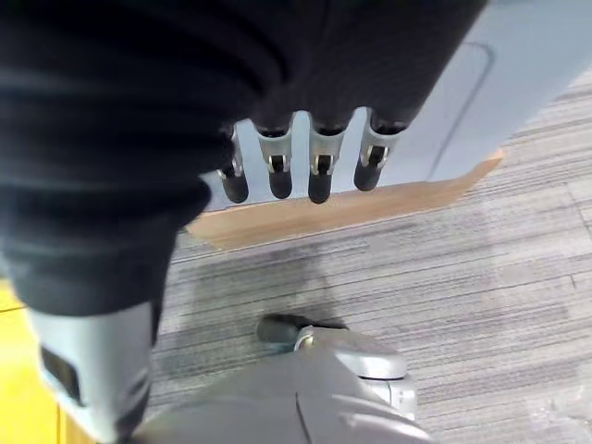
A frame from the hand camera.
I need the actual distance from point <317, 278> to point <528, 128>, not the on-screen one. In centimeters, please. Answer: 58.9 centimeters
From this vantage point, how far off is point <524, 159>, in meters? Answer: 0.639 meters
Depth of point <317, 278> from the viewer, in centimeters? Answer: 60.5 centimeters
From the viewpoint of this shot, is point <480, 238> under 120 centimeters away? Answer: Yes
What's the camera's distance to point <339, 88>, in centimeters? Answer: 8.2 centimeters
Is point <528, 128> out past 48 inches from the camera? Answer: No
